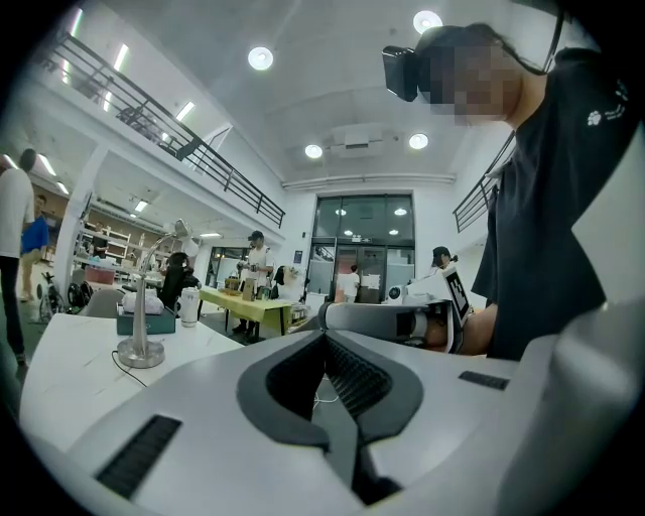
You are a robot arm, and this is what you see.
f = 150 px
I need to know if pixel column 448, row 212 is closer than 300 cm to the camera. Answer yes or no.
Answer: No
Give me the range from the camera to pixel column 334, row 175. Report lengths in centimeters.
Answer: 507.4 cm
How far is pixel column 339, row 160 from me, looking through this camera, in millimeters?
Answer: 4717 mm
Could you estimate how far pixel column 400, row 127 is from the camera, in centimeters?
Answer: 323.4 cm
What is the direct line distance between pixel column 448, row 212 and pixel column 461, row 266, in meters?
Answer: 1.741 m
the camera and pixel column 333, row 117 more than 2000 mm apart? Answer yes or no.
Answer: Yes
